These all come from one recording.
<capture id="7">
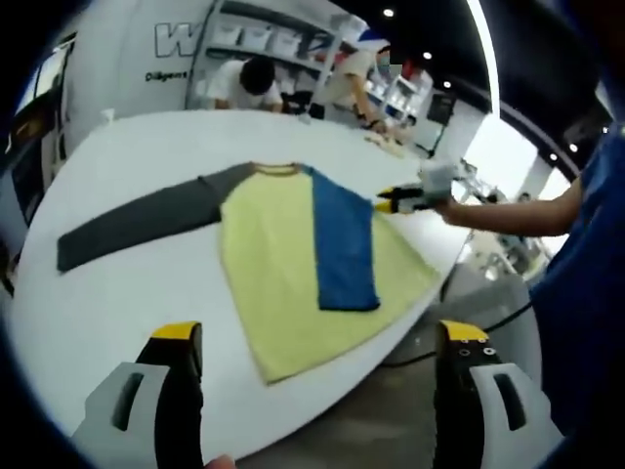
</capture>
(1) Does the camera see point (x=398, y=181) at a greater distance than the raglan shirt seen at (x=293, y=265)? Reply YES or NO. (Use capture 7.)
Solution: YES
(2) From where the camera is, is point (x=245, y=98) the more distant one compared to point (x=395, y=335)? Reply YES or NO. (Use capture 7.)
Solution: YES
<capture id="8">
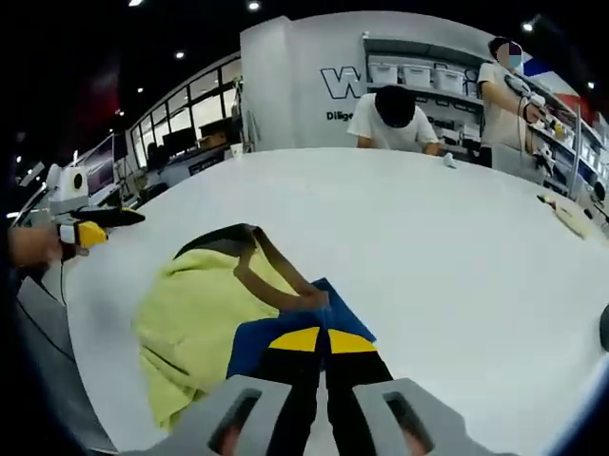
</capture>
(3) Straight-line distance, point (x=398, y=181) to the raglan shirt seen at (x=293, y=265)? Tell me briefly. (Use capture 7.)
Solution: Approximately 67.6 cm.
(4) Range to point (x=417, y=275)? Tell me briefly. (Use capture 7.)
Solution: The camera is 36.4 cm from point (x=417, y=275).
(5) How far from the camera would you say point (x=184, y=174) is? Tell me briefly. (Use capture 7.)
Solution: Roughly 36.6 cm from the viewpoint.
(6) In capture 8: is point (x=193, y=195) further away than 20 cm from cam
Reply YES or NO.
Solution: YES
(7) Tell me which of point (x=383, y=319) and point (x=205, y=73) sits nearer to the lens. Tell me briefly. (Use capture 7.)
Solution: It looks like point (x=383, y=319) is nearer.
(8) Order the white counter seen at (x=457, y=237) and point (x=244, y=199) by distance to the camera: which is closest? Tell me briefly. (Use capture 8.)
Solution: The white counter seen at (x=457, y=237) is nearer the lens.
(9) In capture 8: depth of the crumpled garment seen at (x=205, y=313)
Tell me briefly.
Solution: I'd estimate 16.9 cm.
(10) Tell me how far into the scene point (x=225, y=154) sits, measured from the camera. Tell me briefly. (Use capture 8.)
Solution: Estimated at 228.7 cm.
